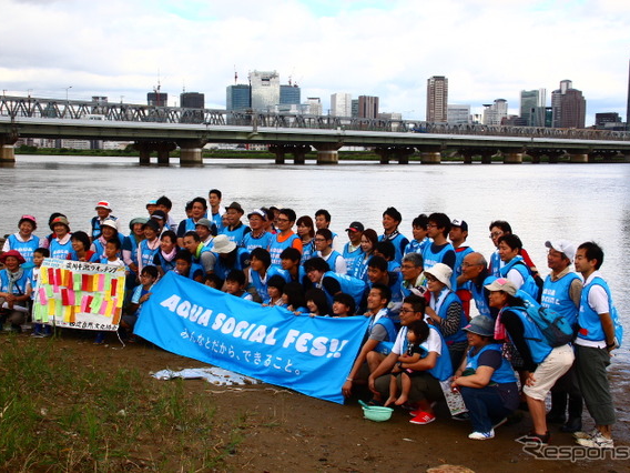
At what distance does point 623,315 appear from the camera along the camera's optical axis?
11.7 m

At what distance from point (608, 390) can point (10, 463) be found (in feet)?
15.7

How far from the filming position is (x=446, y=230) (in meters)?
8.09

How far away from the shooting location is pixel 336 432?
6113 millimetres

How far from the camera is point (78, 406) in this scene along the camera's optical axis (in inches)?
232

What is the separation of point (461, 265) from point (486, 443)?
202 centimetres

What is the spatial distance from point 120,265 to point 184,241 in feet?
3.12

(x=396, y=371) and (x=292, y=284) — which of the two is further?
(x=292, y=284)

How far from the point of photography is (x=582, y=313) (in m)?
5.88

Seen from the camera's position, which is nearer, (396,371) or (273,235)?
(396,371)

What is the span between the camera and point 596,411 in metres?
5.94

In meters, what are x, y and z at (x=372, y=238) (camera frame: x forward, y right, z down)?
(8.34, 0.69, 0.02)

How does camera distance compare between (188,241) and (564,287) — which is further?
(188,241)

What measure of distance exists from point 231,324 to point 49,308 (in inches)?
101

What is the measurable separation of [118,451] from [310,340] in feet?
8.42

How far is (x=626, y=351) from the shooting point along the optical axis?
9.48 meters

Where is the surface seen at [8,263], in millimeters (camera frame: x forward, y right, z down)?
(8881, -3979, 353)

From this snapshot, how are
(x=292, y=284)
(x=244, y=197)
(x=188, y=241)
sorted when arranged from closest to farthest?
(x=292, y=284) < (x=188, y=241) < (x=244, y=197)

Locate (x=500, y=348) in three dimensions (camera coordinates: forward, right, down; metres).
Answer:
(5.93, 1.59, 0.96)

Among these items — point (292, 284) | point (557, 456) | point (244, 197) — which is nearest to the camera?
point (557, 456)

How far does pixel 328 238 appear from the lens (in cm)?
851

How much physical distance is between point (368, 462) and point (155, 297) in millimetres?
4191

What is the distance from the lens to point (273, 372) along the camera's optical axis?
288 inches
